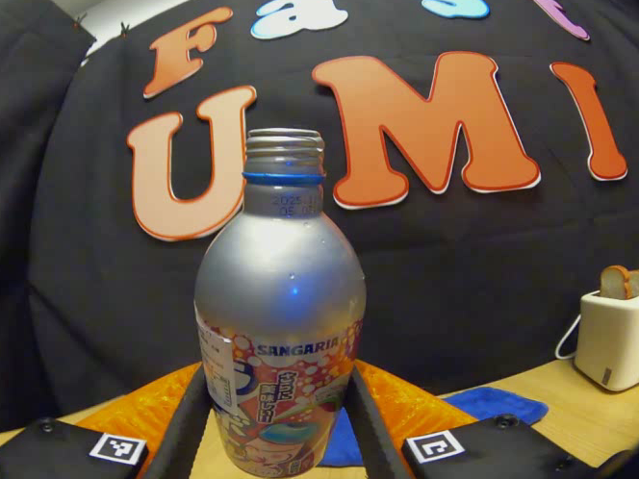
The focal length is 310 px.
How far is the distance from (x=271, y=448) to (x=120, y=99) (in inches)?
33.04

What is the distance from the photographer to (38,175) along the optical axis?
1.725 ft

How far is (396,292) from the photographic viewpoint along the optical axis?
0.426 metres

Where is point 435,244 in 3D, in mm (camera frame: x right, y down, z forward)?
(168, 10, 423)

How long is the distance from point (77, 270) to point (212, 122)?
17.05 inches

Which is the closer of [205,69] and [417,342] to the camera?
[417,342]

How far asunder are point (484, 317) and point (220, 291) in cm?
45.2

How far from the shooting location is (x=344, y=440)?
0.308 m

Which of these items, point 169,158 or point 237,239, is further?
point 169,158

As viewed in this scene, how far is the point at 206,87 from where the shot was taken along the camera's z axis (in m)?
0.527

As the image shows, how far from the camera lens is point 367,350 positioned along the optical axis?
16.76 inches

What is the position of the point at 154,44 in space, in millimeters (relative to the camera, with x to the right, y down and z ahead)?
(-429, -616, 595)

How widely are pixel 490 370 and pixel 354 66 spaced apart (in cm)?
63.7

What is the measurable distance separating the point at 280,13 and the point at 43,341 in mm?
1029

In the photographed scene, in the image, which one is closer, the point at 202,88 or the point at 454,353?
the point at 454,353

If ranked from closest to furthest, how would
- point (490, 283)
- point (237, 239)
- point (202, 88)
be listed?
point (237, 239)
point (490, 283)
point (202, 88)

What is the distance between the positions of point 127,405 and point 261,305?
73 millimetres

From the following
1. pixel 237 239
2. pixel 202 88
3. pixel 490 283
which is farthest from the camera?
pixel 202 88

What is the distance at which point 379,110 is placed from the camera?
0.448 m

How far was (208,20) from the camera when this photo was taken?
1.885ft

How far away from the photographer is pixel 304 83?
487 millimetres

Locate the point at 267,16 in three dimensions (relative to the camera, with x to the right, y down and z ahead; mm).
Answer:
(-97, -602, 544)

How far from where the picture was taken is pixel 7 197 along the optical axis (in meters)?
0.421
